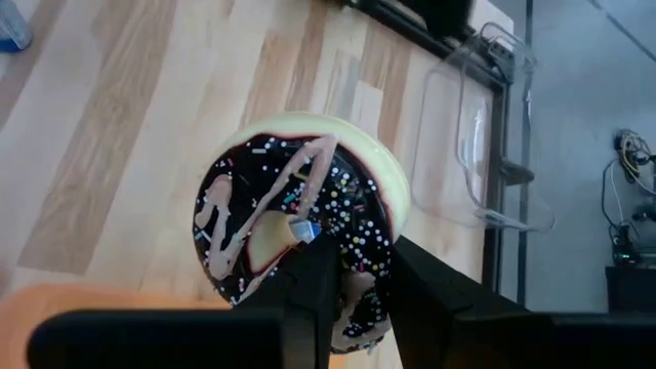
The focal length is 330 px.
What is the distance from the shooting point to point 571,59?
103.51 inches

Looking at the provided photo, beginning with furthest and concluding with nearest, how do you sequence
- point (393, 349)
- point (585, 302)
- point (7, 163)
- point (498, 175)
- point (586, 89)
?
point (586, 89) > point (585, 302) > point (498, 175) > point (393, 349) > point (7, 163)

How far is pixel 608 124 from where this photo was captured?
8.922 ft

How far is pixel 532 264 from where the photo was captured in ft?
6.424

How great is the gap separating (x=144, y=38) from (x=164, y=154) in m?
0.120

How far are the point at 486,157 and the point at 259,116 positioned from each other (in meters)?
0.384

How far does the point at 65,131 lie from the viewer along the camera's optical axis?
28.8 cm

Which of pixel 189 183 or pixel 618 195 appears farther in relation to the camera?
pixel 618 195

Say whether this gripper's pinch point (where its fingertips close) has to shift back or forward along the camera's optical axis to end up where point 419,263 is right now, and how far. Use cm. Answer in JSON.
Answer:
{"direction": "back", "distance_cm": 3.1}

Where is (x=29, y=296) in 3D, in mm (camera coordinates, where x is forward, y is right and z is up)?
(260, -237, -87)

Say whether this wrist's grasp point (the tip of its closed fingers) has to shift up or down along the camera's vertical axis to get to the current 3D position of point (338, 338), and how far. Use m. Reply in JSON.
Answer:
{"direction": "down", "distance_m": 0.026}

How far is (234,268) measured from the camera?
0.106m

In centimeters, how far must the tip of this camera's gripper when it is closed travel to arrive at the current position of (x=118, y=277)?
27.3

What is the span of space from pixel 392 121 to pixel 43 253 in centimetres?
40.6

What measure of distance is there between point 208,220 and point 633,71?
4.355 m

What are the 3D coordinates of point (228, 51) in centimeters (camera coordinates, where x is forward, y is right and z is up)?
(37.0, -11.2, 15.1)

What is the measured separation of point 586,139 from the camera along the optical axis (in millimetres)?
2521

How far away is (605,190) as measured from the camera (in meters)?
2.519

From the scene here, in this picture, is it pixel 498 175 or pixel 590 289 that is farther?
pixel 590 289

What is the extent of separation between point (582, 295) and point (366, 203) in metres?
2.730

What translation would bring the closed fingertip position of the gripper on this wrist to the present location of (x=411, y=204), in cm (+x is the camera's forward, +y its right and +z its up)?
(35.0, 10.5, -0.7)

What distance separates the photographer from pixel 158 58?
1.096 feet

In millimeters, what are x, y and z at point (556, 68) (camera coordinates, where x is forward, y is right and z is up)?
(2489, 1726, 895)

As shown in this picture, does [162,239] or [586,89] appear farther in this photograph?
[586,89]

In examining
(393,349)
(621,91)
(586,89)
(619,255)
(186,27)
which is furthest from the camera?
(621,91)

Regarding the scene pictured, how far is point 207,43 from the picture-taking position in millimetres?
360

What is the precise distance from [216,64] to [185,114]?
0.069m
